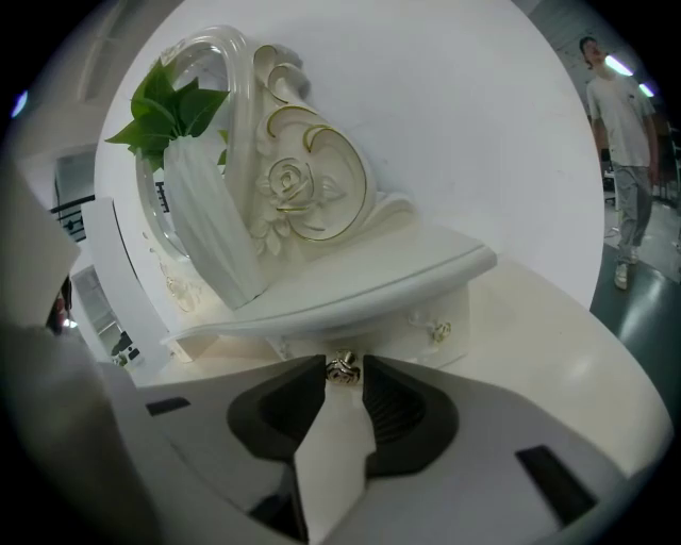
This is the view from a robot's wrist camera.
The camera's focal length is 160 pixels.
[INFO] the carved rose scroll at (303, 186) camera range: 16.4 centimeters
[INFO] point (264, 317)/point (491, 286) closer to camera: Point (264, 317)
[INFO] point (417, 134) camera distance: 13.4 centimeters
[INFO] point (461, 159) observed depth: 13.4 centimeters
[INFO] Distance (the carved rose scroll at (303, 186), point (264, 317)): 14.3 centimeters
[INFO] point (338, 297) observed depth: 7.6 centimeters
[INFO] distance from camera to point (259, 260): 23.9 centimeters
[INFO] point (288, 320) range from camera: 8.3 centimeters
